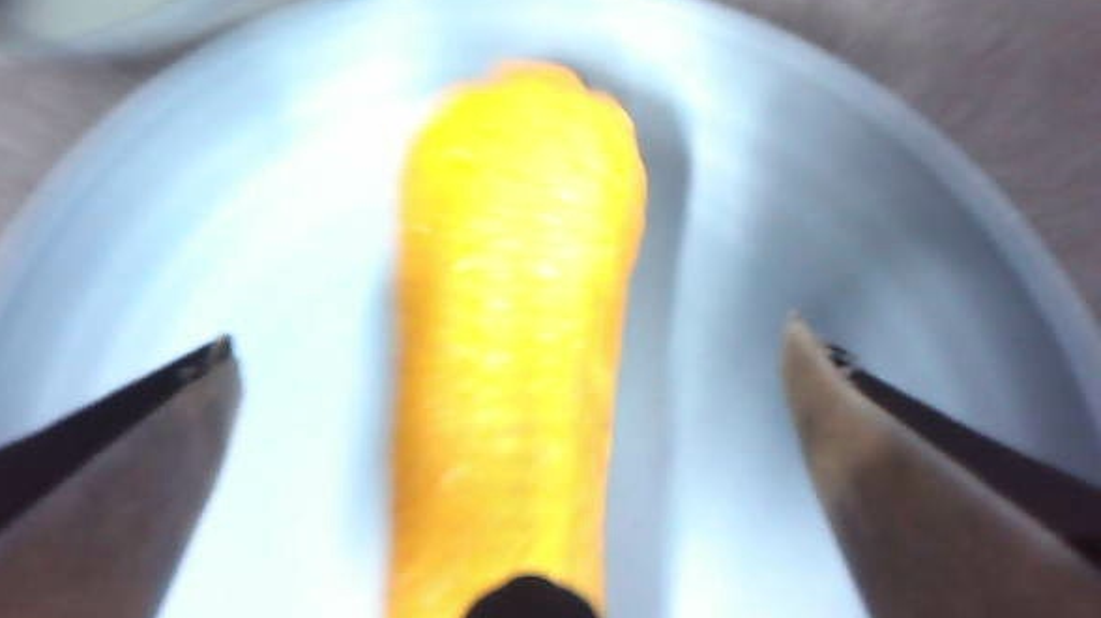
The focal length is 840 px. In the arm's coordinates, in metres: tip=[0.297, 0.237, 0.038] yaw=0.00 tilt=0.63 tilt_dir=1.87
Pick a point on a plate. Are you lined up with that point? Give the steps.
Plate: at (225, 206)
Where the gripper would land if it went straight down: (516, 358)
Offset right in the picture ≈ -0.062 m
Offset up in the picture ≈ 0.029 m
Picture right, in the arm's axes = (cos(yaw), sin(yaw)) = (cos(0.00), sin(0.00)) = (1.000, 0.000)
Picture up, in the arm's axes = (-sin(yaw), cos(yaw)) = (0.000, 1.000)
Move = offset right · picture right + offset up · picture up = -0.062 · (1.000, 0.000) + 0.029 · (0.000, 1.000) = (-0.062, 0.029) m
New position = tip + move = (0.297, 0.237) + (-0.062, 0.029) = (0.235, 0.266) m
Length of the move = √((-0.062)² + 0.029²) = 0.068 m
Lined up (within 0.02 m)? 0.068 ≥ 0.02, so no
